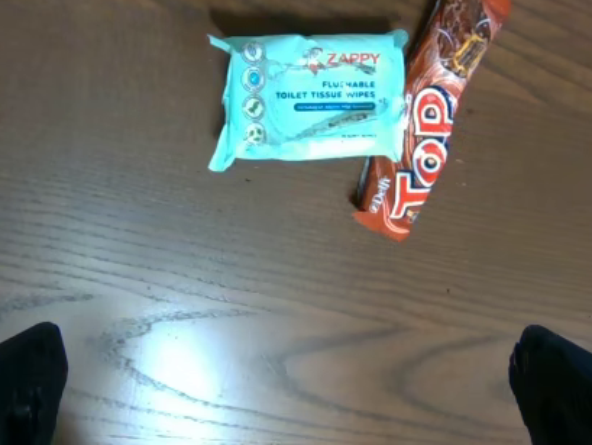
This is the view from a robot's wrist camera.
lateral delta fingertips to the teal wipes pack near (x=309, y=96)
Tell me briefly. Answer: For the teal wipes pack near (x=309, y=96): 1.3 cm right.
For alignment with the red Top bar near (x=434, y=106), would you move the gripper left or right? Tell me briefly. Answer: My answer: right.
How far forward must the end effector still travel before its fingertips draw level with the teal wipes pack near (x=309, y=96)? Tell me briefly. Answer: Looks like 19.8 cm.
